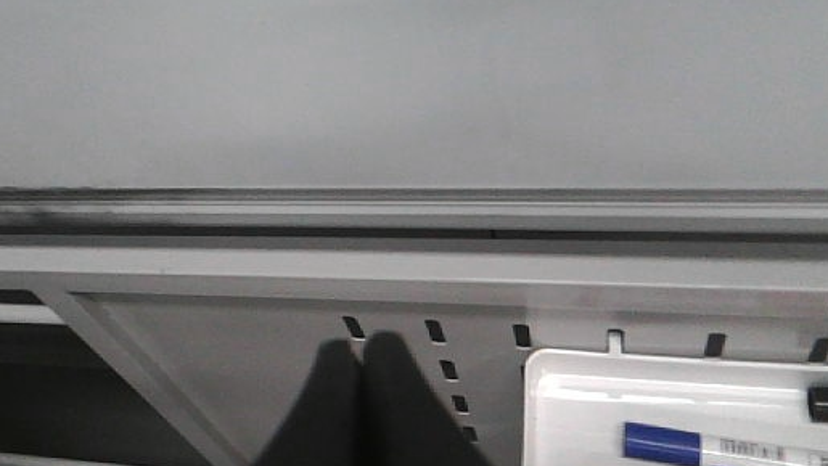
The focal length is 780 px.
* **the white tray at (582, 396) distance from lens:** 0.351 meters.
* **the white tray lateral offset from jaws:** 0.098 meters to the right.
